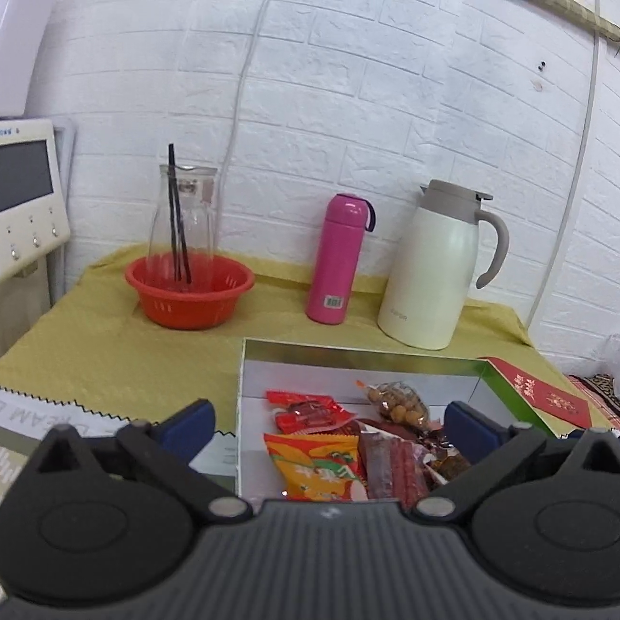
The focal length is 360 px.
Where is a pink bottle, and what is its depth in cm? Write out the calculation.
Pixel: (345, 227)
Endpoints: (325, 323), (355, 196)
Apparent span = √((355 − 325)² + (323 − 196)²) = 130 px
Physical span ≈ 20.2 cm
Distance = focal length × physical span ÷ apparent span = 360 × 20.2 ÷ 130 = 55.9 cm
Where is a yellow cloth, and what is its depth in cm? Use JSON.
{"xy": [93, 352], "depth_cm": 34.5}
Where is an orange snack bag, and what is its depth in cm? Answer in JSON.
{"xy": [318, 468], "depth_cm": 22.5}
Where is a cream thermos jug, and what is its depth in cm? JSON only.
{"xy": [435, 263], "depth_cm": 51.3}
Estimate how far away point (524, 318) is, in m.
0.722
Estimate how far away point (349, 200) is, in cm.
50.4
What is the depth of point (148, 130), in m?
0.462
